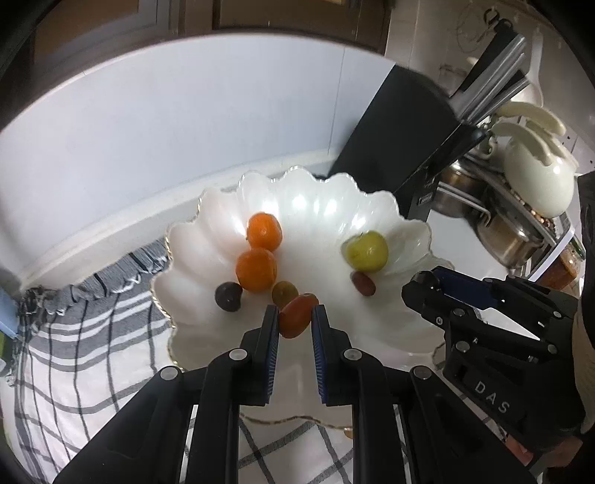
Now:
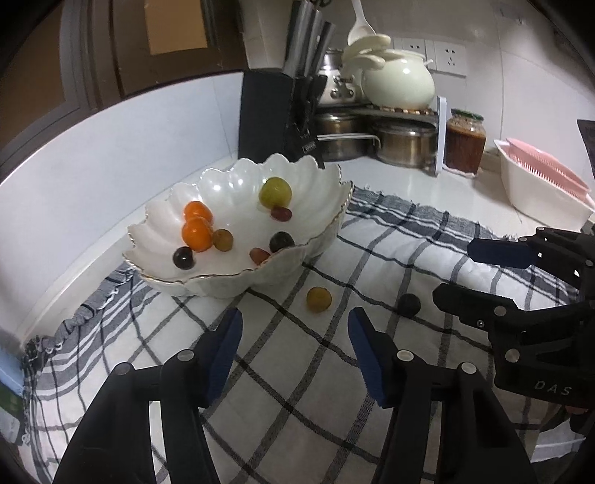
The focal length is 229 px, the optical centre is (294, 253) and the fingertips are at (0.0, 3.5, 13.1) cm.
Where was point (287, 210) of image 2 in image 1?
[372, 283]
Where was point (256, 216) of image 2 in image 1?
[332, 266]
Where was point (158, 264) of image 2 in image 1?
[195, 293]
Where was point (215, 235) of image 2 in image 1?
[278, 290]
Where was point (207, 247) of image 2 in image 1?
[262, 289]
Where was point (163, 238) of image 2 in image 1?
[212, 249]
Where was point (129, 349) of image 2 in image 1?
[137, 373]
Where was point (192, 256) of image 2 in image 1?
[239, 297]
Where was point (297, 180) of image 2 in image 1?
[398, 244]
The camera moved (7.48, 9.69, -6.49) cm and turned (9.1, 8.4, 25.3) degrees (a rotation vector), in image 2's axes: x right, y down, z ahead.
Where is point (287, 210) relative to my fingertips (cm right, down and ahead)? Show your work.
Match in image 1: (372, 283)
Lens distortion: small
With the camera's turn undone = (372, 283) rotated by (-9.1, -8.4, -25.3) degrees = (351, 289)
Shift in y = 289 - 210 = 79 px
Pixels from centre = 289 - 253 = 36 px
Depth = (focal length × move down - pixels from centre × move ahead) / shift = (229 × 9.69 - 36 × (-6.49)) / 79 = (2219.01 - (-233.64)) / 79 = 2452.65 / 79 = 31.0 cm
Right of the camera = (x - centre x) × depth / focal length = (287 - 294) × 31.0 / 229 = -0.9 cm
Down from the camera = (y - centre y) × depth / focal length = (210 - 253) × 31.0 / 229 = -5.8 cm
Offset = (right, down, depth) - fingertips = (-0.9, -5.8, 31.0) - (0.0, 3.5, 13.1) = (-0.9, -9.3, 17.9) cm
Is that point where the fingertips would close? no
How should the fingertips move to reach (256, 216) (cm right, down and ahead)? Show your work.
Match in image 1: (332, 266)
Lens distortion: small
With the camera's turn undone = (332, 266) rotated by (-9.1, -8.4, -25.3) degrees = (309, 291)
Shift in y = 291 - 216 = 75 px
Pixels from centre = 291 - 253 = 38 px
Depth = (focal length × move down - pixels from centre × move ahead) / shift = (229 × 9.69 - 38 × (-6.49)) / 75 = (2219.01 - (-246.62)) / 75 = 2465.63 / 75 = 32.9 cm
Right of the camera ≈ -5.7 cm
Down from the camera ≈ -5.4 cm
Offset = (right, down, depth) - fingertips = (-5.7, -5.4, 32.9) - (0.0, 3.5, 13.1) = (-5.7, -8.9, 19.8) cm
Is that point where the fingertips would close? no
